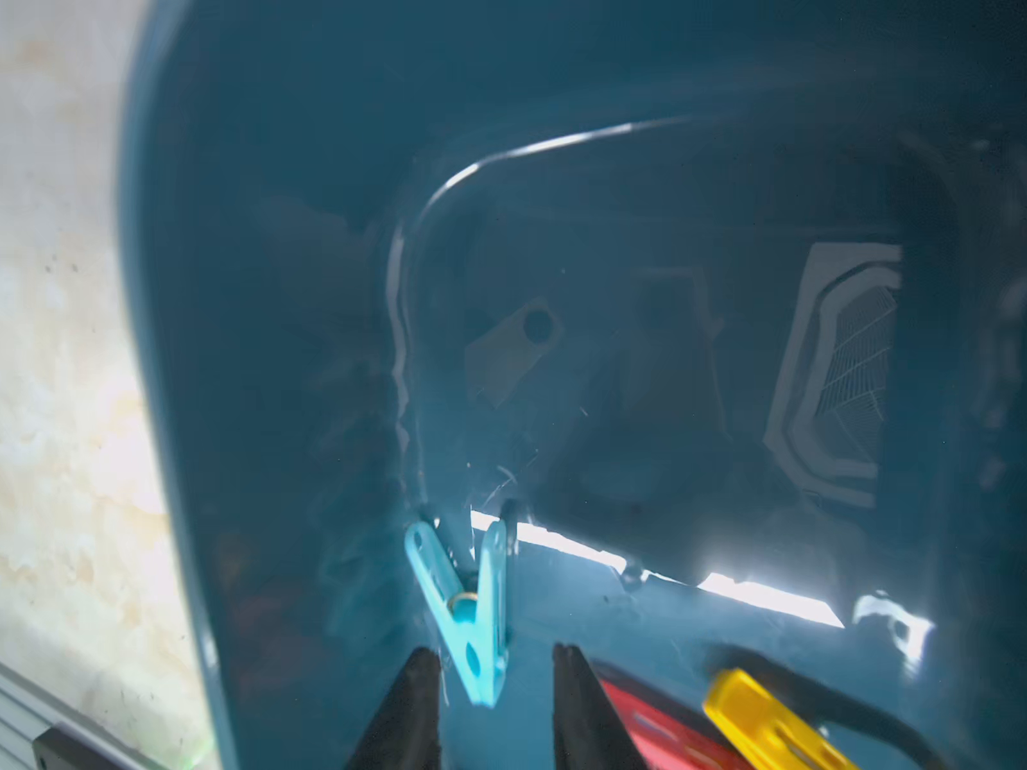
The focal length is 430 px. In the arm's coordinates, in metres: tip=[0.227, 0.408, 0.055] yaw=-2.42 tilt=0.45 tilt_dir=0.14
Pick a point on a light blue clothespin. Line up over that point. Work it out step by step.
Light blue clothespin: at (470, 616)
Going straight down, the gripper lands at: (546, 559)
Offset right in the image ≈ -0.020 m
Offset up in the image ≈ -0.016 m
Image right, in the arm's axes = (cos(yaw), sin(yaw)) = (cos(-2.42), sin(-2.42)) = (-0.751, -0.661)
Image up, in the arm's axes = (-sin(yaw), cos(yaw)) = (0.661, -0.751)
Move = offset right · image right + offset up · image up = -0.020 · (-0.751, -0.661) + (-0.016) · (0.661, -0.751) = (0.004, 0.025) m
Goal = tip + move = (0.227, 0.408) + (0.004, 0.025) = (0.231, 0.433) m
Length of the move = √(0.004² + 0.025²) = 0.025 m
Already lined up (within 0.02 m)? 0.025 ≥ 0.02, so no
